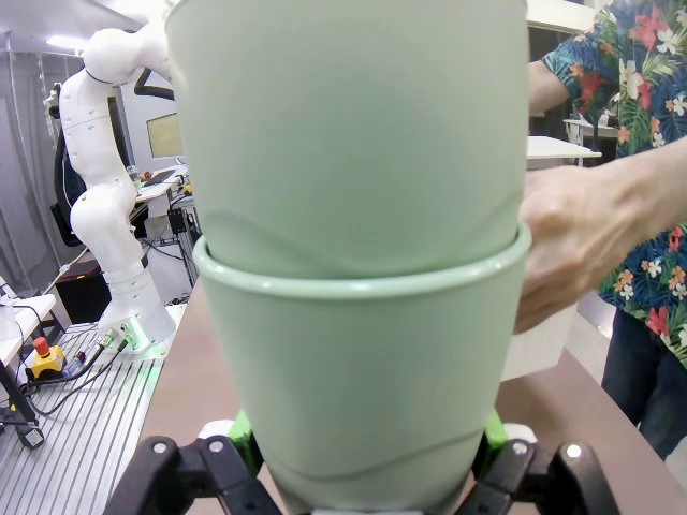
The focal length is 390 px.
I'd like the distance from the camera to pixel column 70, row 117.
That's 59.7 centimeters.
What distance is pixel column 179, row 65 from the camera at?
About 5.9 centimeters.
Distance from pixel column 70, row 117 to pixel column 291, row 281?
About 82.3 centimeters.
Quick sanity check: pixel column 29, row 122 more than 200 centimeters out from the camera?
yes
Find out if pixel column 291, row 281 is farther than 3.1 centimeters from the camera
yes
